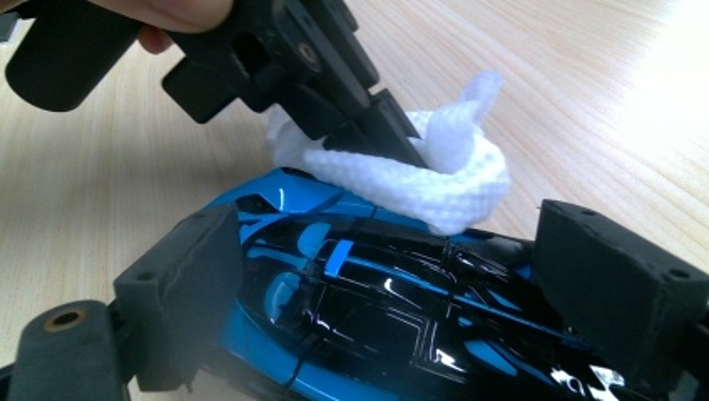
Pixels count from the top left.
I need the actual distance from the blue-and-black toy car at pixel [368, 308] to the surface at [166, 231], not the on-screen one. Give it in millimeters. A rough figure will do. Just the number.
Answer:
102
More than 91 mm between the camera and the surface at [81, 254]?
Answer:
Yes
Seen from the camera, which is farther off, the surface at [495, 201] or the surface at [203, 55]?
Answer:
surface at [495, 201]
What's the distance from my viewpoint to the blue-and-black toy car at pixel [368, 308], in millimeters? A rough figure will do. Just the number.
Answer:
79
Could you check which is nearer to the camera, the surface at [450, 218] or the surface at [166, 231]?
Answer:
surface at [450, 218]
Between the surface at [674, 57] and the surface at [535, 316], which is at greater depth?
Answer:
surface at [674, 57]
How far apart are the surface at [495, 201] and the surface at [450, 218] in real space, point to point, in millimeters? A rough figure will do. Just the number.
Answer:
16
